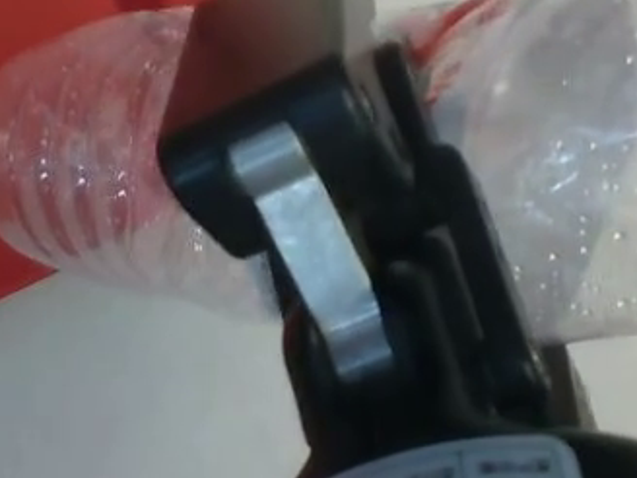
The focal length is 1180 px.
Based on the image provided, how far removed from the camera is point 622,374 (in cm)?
59.5

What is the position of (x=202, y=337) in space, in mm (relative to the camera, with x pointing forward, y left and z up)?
(492, 49, -41)

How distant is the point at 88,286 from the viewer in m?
0.46

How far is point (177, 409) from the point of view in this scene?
50.4 cm

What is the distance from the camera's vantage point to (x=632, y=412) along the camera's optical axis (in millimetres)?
612

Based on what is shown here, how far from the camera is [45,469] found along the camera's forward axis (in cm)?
49.2

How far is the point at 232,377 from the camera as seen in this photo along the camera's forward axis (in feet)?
1.67

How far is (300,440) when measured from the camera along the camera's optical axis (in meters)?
0.54

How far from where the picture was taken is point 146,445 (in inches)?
19.97

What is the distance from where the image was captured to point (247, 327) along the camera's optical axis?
49.9 centimetres
